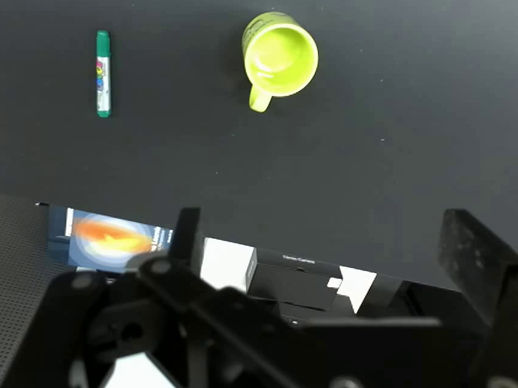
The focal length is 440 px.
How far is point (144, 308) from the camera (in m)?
0.11
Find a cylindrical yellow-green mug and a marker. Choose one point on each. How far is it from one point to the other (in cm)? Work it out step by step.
Cylindrical yellow-green mug: pixel (277, 44), depth ≈ 56.7 cm
Marker: pixel (102, 36), depth ≈ 58.5 cm
Gap in the image plane ≈ 22.9 cm
Depth gap = 58.5 - 56.7 = 1.8 cm
Total distance = sqrt(gap in the image plane^2 + depth gap^2) = sqrt(22.9^2 + 1.8^2) = 23.0 cm
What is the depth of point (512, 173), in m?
0.74
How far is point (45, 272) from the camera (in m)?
1.22
